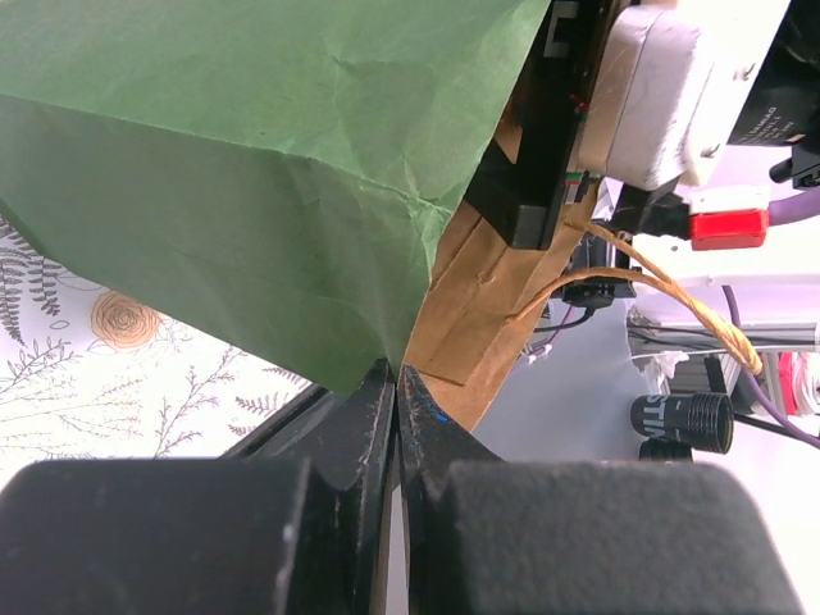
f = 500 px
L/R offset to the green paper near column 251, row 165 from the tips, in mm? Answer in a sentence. Centering the tool tip on the green paper near column 251, row 165 calls for a sideways translation of 36 millimetres left.
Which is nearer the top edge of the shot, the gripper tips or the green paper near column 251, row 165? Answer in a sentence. The green paper near column 251, row 165 is nearer the top of the shot than the gripper tips.
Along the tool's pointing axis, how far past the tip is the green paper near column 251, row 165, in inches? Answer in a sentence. The along-axis distance from the fingertips to the green paper near column 251, row 165 works out to 1.1 inches.
